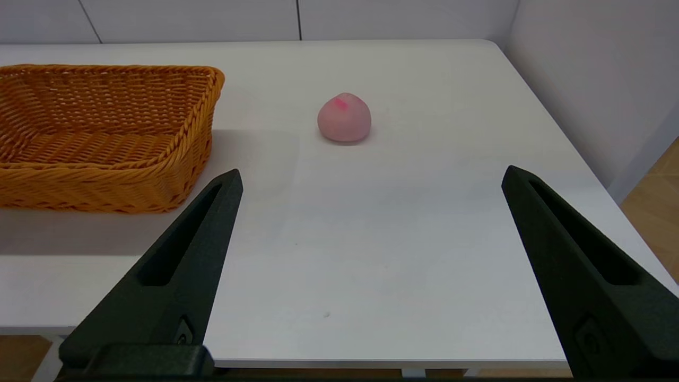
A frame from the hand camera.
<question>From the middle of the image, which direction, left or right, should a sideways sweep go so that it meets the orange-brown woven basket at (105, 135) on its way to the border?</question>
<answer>Left.</answer>
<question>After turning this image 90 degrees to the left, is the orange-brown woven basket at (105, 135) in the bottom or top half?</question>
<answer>Bottom.</answer>
